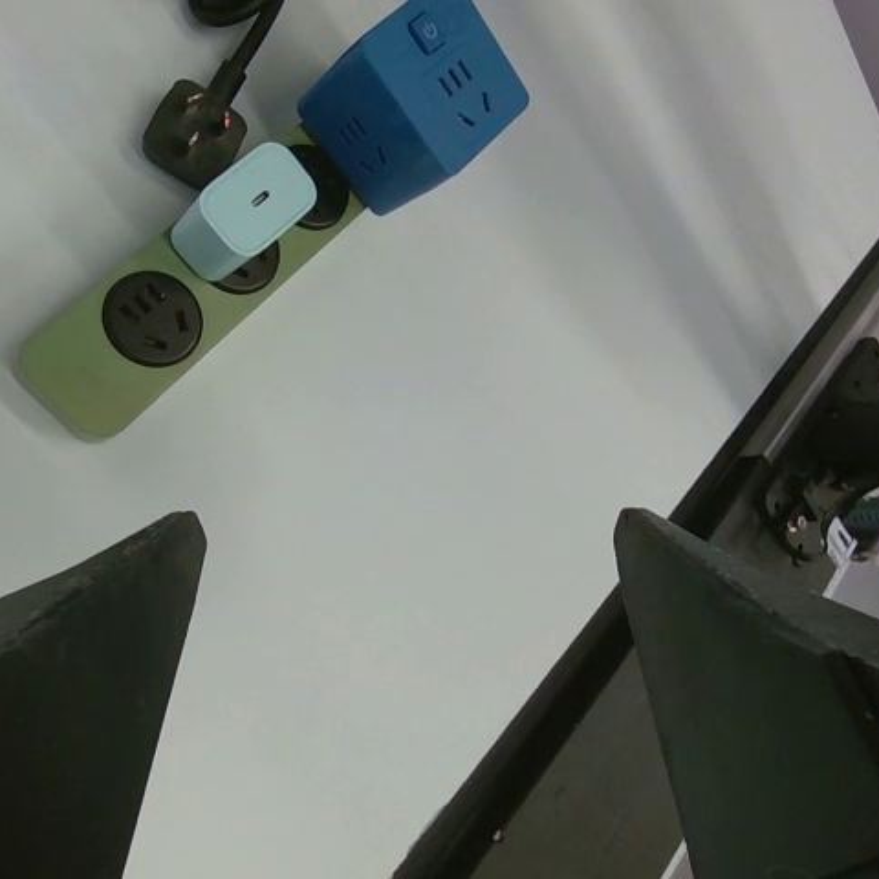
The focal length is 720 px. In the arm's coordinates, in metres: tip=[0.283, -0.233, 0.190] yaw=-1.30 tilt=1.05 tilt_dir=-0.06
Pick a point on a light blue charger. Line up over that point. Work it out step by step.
Light blue charger: at (255, 202)
Going straight down, the gripper lands at: (203, 519)
Error right in the picture ≈ -0.001 m
Error up in the picture ≈ 0.113 m
Picture right, in the arm's axes = (cos(yaw), sin(yaw)) = (cos(-1.30), sin(-1.30)) = (0.267, -0.964)
Picture up, in the arm's axes = (-sin(yaw), cos(yaw)) = (0.964, 0.267)
Move = error right × picture right + error up × picture up = -0.001 × (0.267, -0.964) + 0.113 × (0.964, 0.267) = (0.109, 0.031) m
Goal = tip + move = (0.283, -0.233) + (0.109, 0.031) = (0.392, -0.202) m
Distance to move = √(0.109² + 0.031²) = 0.113 m
Lined up before moving (within 0.02 m)? 0.113 ≥ 0.02, so no
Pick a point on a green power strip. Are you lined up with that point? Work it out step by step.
Green power strip: at (97, 392)
Going straight down, the gripper lands at: (203, 519)
Error right in the picture ≈ -0.047 m
Error up in the picture ≈ 0.048 m
Picture right, in the arm's axes = (cos(yaw), sin(yaw)) = (cos(-1.30), sin(-1.30)) = (0.267, -0.964)
Picture up, in the arm's axes = (-sin(yaw), cos(yaw)) = (0.964, 0.267)
Move = error right × picture right + error up × picture up = -0.047 × (0.267, -0.964) + 0.048 × (0.964, 0.267) = (0.034, 0.058) m
Goal = tip + move = (0.283, -0.233) + (0.034, 0.058) = (0.317, -0.175) m
Distance to move = √(0.034² + 0.058²) = 0.067 m
Lined up (within 0.02 m)? 0.067 ≥ 0.02, so no
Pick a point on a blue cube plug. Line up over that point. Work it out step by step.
Blue cube plug: at (427, 90)
Going straight down, the gripper lands at: (203, 519)
Error right in the picture ≈ 0.058 m
Error up in the picture ≈ 0.161 m
Picture right, in the arm's axes = (cos(yaw), sin(yaw)) = (cos(-1.30), sin(-1.30)) = (0.267, -0.964)
Picture up, in the arm's axes = (-sin(yaw), cos(yaw)) = (0.964, 0.267)
Move = error right × picture right + error up × picture up = 0.058 × (0.267, -0.964) + 0.161 × (0.964, 0.267) = (0.171, -0.013) m
Goal = tip + move = (0.283, -0.233) + (0.171, -0.013) = (0.454, -0.246) m
Distance to move = √(0.171² + (-0.013)²) = 0.171 m
Lined up before moving (within 0.02 m)? 0.171 ≥ 0.02, so no
